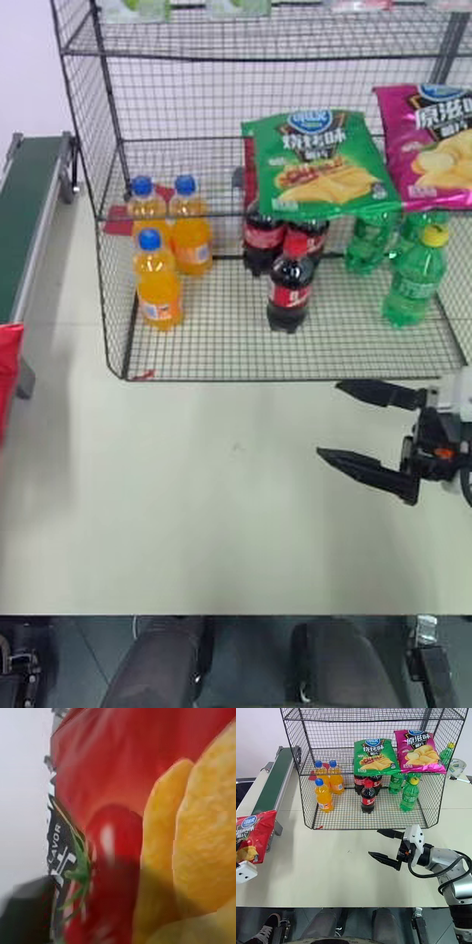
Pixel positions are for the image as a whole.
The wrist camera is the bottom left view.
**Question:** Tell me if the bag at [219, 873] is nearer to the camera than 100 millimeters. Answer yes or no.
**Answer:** Yes

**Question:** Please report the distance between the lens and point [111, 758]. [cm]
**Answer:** About 9.6 centimeters from the camera.

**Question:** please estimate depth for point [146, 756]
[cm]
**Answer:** The camera is 8.8 centimeters from point [146, 756].

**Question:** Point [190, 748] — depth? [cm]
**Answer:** Estimated at 8.1 centimeters.

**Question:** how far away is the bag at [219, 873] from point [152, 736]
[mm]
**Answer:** Just about 36 millimeters.

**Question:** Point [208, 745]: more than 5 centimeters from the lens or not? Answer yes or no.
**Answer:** Yes

